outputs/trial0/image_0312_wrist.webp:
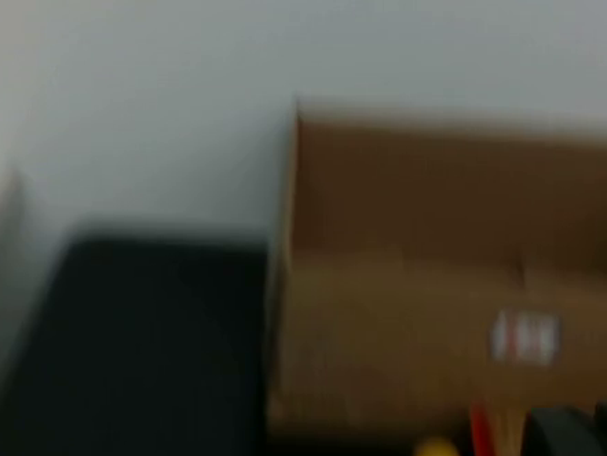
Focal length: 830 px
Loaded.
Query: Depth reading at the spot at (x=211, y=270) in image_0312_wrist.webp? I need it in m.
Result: 0.696
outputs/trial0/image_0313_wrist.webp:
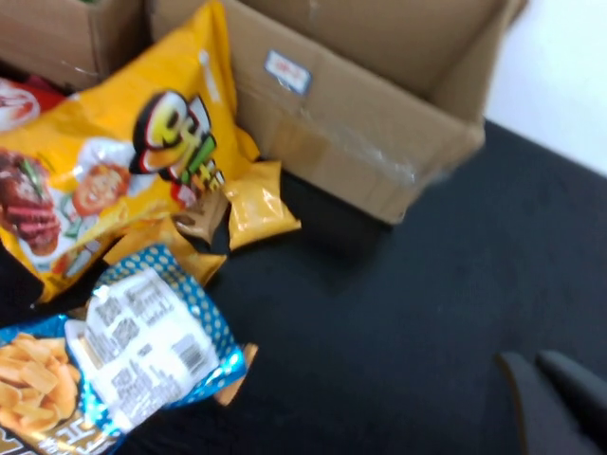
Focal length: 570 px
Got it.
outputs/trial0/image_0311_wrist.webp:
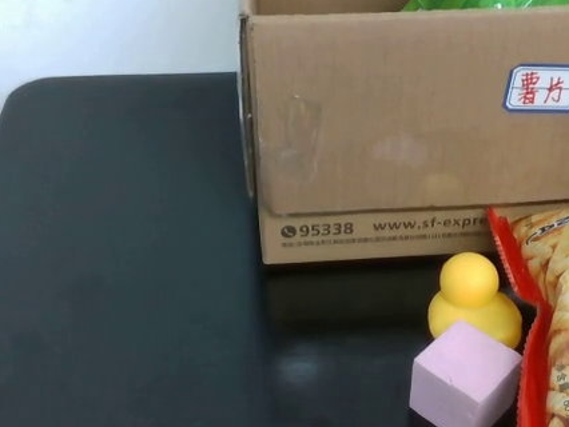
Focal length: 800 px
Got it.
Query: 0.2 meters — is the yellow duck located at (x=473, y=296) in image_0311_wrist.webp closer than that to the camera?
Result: No.
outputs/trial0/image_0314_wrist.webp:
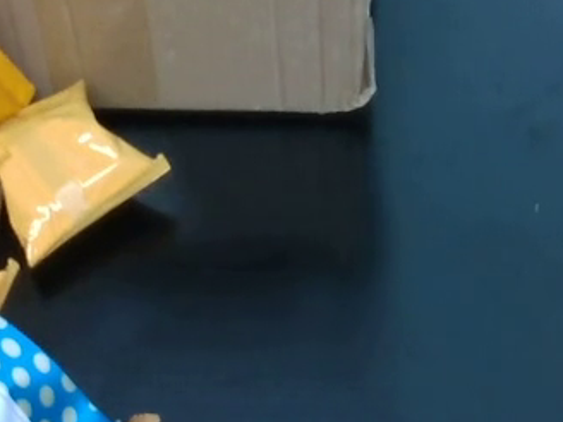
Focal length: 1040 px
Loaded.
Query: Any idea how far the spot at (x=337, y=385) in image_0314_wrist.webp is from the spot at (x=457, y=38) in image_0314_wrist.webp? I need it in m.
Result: 0.237
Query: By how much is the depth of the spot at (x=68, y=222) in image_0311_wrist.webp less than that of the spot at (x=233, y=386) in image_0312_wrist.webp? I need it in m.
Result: 0.081
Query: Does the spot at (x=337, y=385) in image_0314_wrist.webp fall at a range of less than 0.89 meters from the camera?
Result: Yes.
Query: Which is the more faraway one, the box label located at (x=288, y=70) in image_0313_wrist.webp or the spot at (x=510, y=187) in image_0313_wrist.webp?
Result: spot at (x=510, y=187) in image_0313_wrist.webp
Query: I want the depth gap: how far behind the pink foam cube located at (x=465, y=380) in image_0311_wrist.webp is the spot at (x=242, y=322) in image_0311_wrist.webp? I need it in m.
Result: 0.077
